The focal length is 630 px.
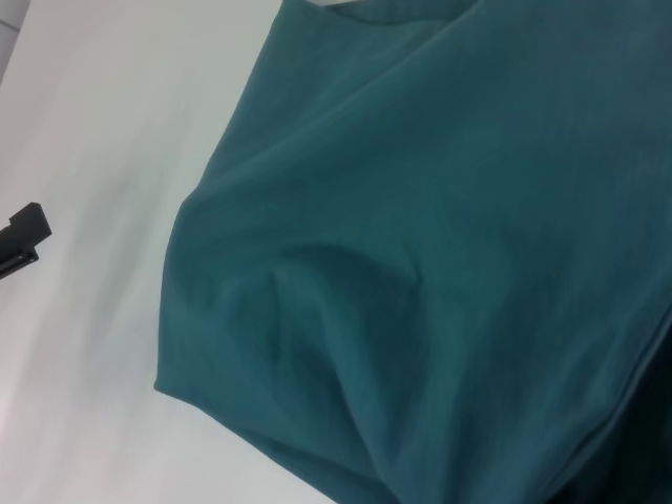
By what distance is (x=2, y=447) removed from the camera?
1.592ft

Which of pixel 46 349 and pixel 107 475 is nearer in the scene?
pixel 107 475

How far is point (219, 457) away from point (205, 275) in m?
0.099

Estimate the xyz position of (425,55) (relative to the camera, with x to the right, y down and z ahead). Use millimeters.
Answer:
(41, -98, 313)

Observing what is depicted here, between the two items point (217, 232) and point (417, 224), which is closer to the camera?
point (417, 224)

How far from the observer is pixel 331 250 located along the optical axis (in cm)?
31.4

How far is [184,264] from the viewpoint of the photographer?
1.153 ft

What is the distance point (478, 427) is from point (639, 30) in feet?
0.559

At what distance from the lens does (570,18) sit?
27.6 cm

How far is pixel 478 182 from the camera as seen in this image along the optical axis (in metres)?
0.282

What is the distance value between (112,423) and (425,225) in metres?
0.251

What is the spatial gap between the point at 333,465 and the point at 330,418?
0.022m

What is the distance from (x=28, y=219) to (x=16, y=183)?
0.244 metres

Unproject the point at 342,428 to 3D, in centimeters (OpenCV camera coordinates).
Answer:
(0.0, 8.0, 29.3)

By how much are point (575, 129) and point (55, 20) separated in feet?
1.691

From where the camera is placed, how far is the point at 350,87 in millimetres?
339

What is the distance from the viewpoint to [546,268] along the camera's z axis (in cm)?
25.5

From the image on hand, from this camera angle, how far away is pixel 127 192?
1.502ft

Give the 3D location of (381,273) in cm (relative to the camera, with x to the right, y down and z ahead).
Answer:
(1.8, 0.9, 29.7)

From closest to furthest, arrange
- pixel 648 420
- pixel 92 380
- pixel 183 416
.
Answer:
pixel 648 420 < pixel 183 416 < pixel 92 380

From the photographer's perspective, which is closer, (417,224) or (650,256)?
(650,256)

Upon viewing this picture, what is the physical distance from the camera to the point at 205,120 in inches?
16.52

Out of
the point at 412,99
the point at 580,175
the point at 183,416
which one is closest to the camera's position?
the point at 580,175
